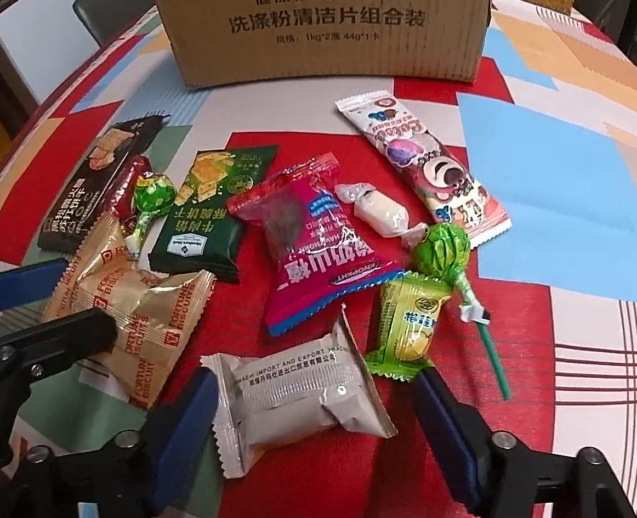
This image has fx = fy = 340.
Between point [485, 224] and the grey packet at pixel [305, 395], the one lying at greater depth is point [485, 224].
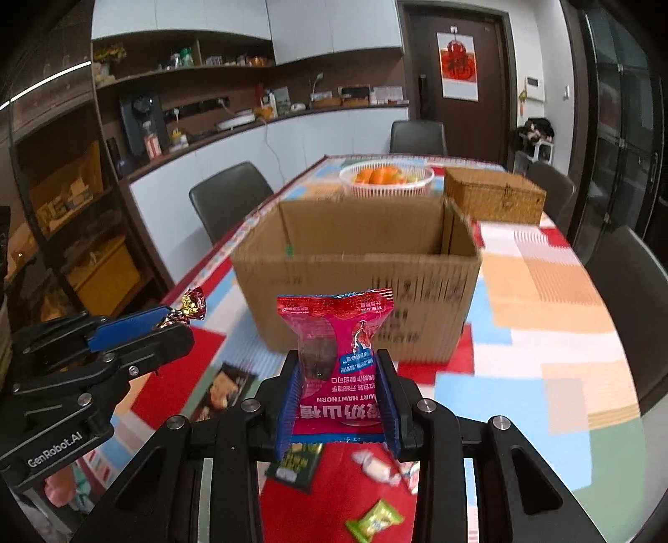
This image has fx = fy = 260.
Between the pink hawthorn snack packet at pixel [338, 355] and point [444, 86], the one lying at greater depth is point [444, 86].
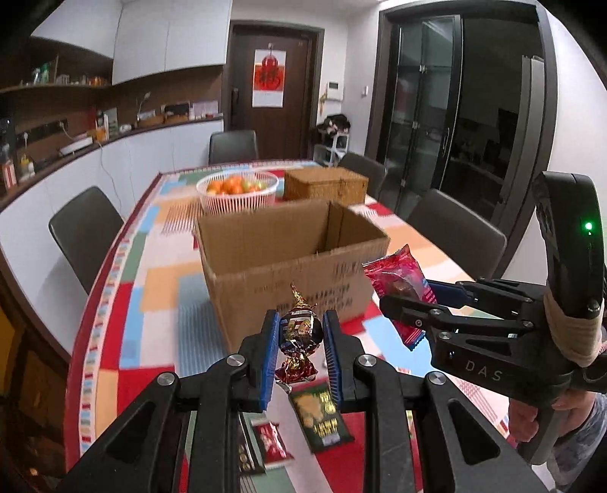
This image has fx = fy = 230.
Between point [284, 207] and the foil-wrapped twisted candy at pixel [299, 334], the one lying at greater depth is point [284, 207].
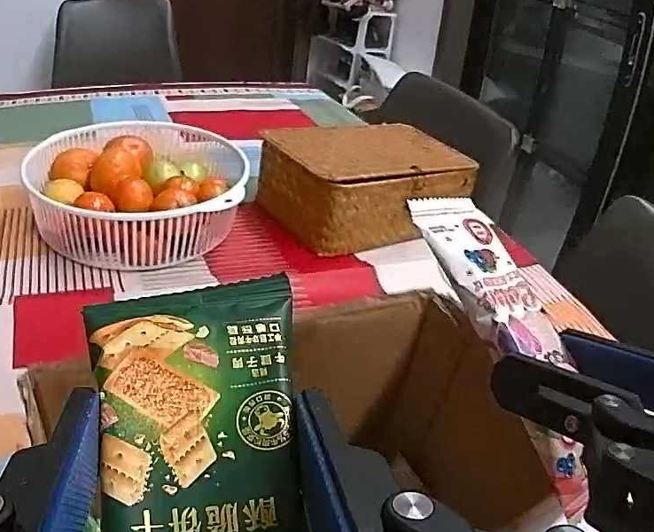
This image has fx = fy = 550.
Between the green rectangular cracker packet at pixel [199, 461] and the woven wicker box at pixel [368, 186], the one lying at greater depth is the woven wicker box.
